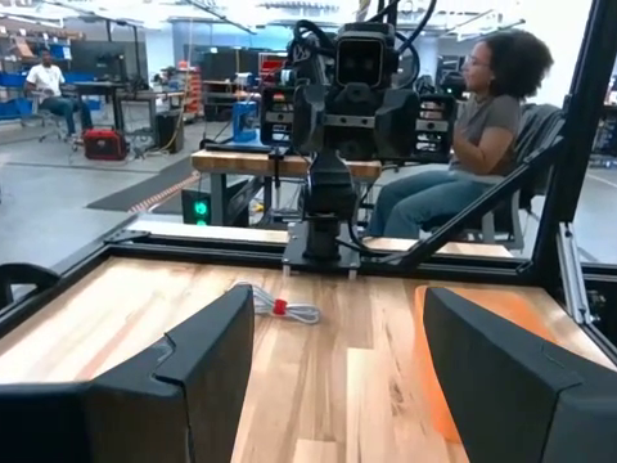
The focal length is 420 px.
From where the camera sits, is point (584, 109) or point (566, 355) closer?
point (566, 355)

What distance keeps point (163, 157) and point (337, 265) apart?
16.742 ft

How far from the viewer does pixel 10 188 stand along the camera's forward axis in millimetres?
4164

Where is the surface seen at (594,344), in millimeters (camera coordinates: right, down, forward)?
(384, 151, 547)

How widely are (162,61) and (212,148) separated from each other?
12.726ft

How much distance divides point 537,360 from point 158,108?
19.147ft

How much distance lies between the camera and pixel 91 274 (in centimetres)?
68.5

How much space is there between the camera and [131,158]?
5393mm

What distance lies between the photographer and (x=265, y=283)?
678 mm

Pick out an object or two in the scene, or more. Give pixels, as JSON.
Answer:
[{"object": "red tie", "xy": [280, 308]}]

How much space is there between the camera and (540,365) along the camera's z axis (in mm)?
65

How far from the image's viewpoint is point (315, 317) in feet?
1.902

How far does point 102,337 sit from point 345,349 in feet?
1.001

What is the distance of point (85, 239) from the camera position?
9.860 ft

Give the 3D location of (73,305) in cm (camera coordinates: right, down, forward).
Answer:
(-33.4, 10.5, 59.1)

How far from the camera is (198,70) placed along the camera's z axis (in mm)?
5016

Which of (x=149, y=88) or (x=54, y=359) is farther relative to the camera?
(x=149, y=88)

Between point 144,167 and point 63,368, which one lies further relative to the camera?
point 144,167
